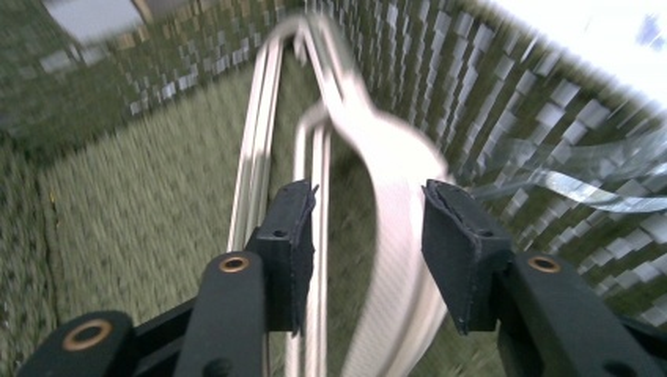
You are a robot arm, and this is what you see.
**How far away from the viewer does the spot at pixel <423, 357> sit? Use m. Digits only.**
0.176

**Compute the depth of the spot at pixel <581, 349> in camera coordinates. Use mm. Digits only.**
47

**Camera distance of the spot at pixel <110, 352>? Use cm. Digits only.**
5.1

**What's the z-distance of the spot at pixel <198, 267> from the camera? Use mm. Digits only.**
214

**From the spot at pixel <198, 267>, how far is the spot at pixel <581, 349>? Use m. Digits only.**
0.207

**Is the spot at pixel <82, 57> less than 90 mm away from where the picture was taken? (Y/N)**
N

